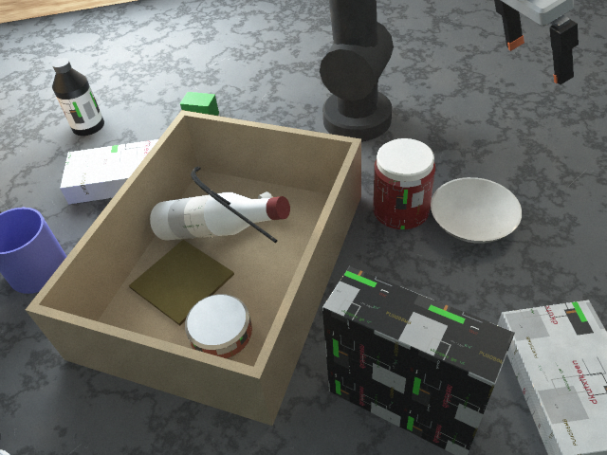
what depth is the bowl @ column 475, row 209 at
87.3 cm.

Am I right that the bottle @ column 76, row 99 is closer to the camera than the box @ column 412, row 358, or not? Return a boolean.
False

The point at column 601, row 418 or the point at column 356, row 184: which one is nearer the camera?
The point at column 601, row 418.

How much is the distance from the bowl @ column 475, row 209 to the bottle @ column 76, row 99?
72.6 cm.

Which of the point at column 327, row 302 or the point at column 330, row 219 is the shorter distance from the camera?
The point at column 327, row 302.

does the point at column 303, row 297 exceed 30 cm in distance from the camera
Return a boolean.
True

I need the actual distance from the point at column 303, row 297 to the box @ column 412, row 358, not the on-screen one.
19.0 cm.

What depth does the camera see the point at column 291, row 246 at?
85.1 cm.

